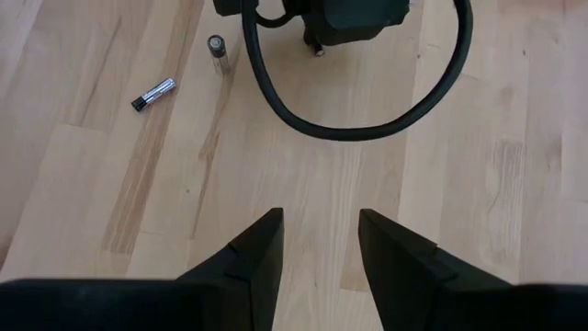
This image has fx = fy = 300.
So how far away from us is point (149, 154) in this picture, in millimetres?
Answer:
269
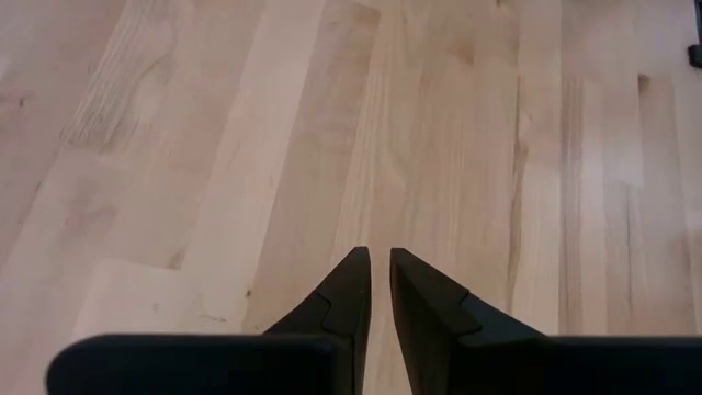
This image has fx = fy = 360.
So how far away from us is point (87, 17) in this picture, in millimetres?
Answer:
251
